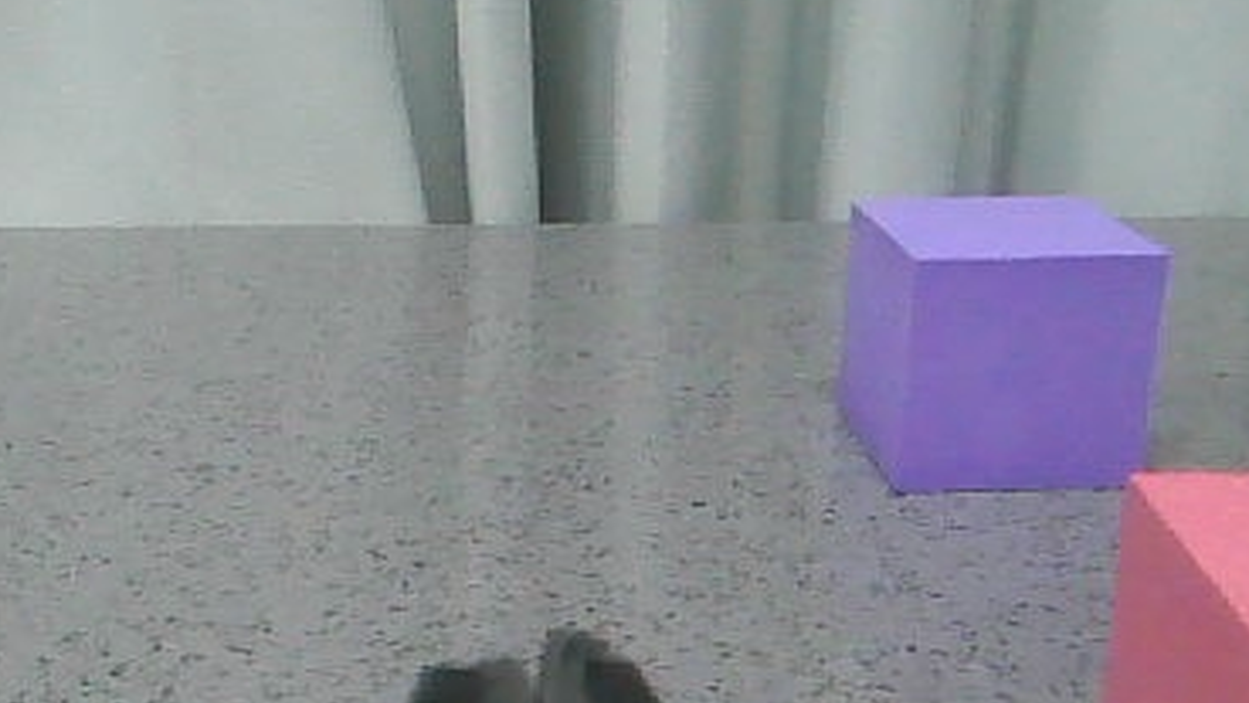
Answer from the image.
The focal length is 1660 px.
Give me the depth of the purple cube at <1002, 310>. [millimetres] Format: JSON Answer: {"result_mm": 392}
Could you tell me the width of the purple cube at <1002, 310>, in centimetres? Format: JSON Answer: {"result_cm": 7.8}
